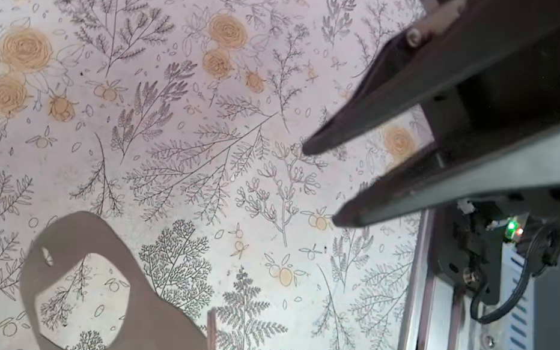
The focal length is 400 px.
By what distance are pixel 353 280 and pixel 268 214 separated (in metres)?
0.088

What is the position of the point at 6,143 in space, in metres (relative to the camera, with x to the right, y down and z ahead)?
(-0.191, -0.021, 0.254)

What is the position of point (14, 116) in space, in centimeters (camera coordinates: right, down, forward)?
(-19.2, -3.9, 26.2)

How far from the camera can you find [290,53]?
1.352ft

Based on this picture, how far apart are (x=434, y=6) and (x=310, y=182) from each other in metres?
0.211

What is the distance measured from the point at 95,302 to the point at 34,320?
0.037m

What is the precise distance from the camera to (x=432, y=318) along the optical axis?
0.377 m

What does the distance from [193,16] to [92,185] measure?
0.184 metres

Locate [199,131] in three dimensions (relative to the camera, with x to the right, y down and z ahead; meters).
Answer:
(-0.069, -0.034, 0.330)

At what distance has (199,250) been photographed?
0.296 metres

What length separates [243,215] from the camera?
1.060 ft

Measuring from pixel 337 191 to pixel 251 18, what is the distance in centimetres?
18.3

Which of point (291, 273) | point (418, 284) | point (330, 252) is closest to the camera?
point (291, 273)

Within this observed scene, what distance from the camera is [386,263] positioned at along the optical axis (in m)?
0.375

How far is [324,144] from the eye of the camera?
0.122 metres

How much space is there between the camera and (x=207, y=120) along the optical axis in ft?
1.109

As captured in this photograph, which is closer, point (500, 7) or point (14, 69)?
point (500, 7)

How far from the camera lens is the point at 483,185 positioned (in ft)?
0.403

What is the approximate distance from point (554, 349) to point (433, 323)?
14.0cm

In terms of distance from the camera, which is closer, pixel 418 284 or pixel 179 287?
pixel 179 287

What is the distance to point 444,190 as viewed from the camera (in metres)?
0.121

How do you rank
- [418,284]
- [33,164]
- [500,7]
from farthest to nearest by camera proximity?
[418,284] → [33,164] → [500,7]

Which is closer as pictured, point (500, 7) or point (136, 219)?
point (500, 7)
